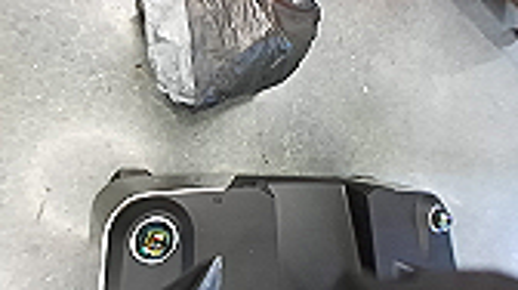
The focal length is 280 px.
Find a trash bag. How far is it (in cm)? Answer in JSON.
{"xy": [229, 44], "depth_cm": 47.5}
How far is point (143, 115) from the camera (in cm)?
61.6
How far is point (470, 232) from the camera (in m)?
1.166
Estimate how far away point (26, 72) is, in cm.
53.4
